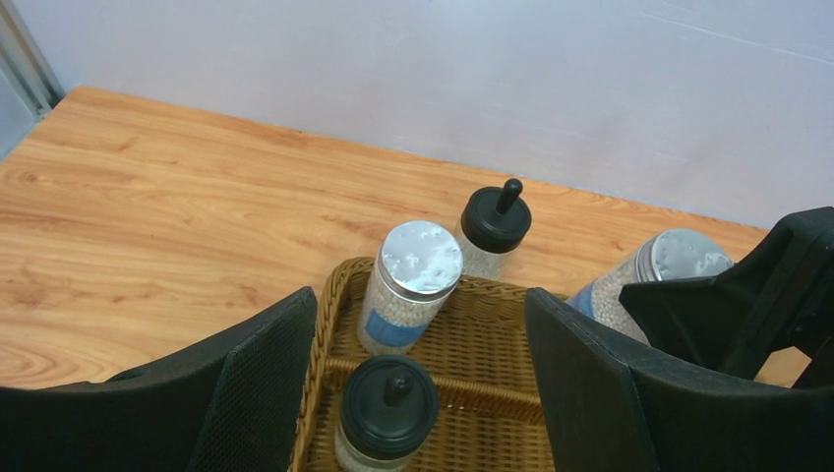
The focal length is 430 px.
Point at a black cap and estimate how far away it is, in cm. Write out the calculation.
Pixel: (496, 218)
Endpoints: (462, 230), (528, 209)
Span in pixels = √((528 - 462)² + (230 - 209)²) = 69 px
Actual span ≈ 6.6 cm
Distance from the camera = focal length × actual span / span in pixels = 430 × 6.6 / 69 = 41.1 cm
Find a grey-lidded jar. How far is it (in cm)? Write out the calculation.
Pixel: (418, 265)
Endpoints: (372, 273), (440, 306)
Span in pixels = √((440 - 372)² + (306 - 273)²) = 76 px
Actual span ≈ 5.2 cm
Distance from the camera = focal length × actual span / span in pixels = 430 × 5.2 / 76 = 29.4 cm
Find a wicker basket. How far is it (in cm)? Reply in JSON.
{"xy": [488, 437], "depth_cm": 37.4}
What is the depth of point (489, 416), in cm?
38.6
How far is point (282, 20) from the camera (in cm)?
43.8
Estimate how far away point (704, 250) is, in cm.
23.9
